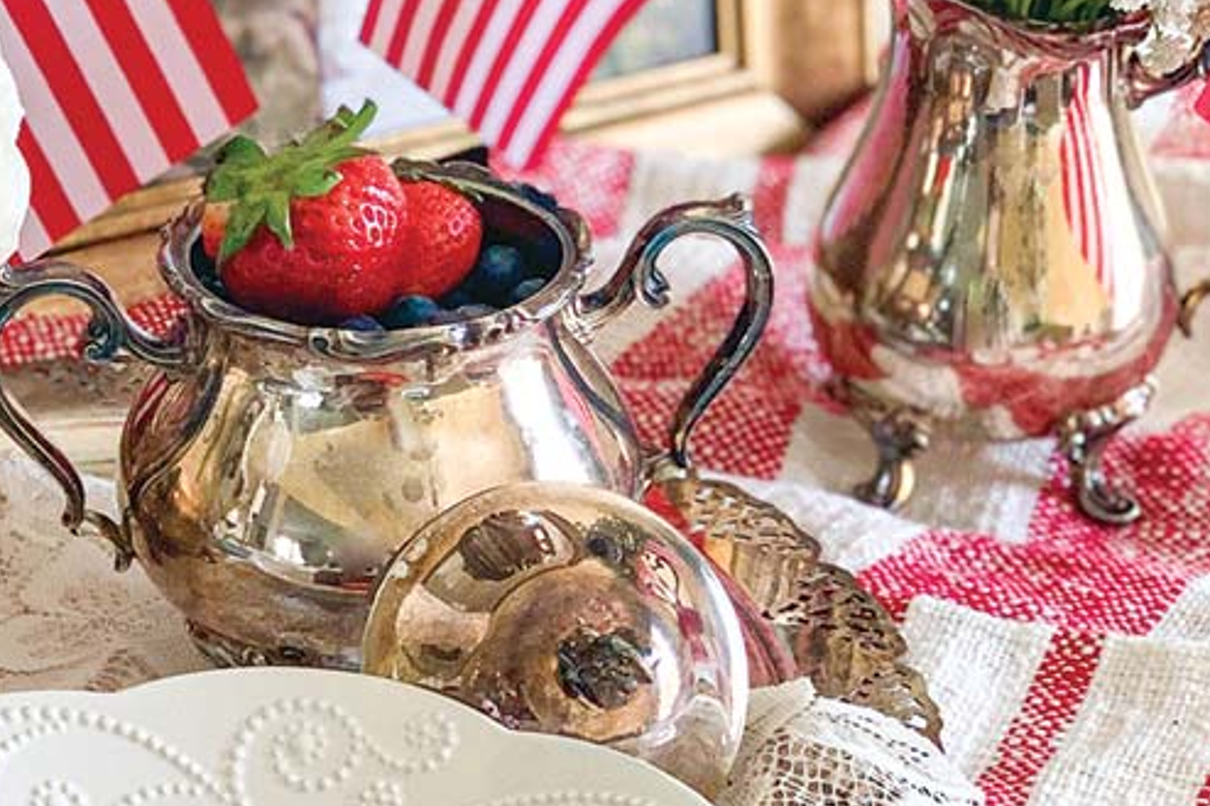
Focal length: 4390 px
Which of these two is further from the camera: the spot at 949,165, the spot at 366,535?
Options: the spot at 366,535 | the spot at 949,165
the spot at 949,165

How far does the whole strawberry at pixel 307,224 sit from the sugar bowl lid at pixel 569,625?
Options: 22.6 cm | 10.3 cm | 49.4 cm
10.3 cm

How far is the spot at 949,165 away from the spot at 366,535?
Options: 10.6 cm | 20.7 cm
20.7 cm

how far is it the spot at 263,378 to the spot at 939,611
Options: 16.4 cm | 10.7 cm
16.4 cm

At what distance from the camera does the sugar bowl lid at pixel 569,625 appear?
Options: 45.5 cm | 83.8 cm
83.8 cm

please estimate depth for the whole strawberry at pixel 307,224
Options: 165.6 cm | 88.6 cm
88.6 cm

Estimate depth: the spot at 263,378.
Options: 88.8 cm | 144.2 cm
88.8 cm

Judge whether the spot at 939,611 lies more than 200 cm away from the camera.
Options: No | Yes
No

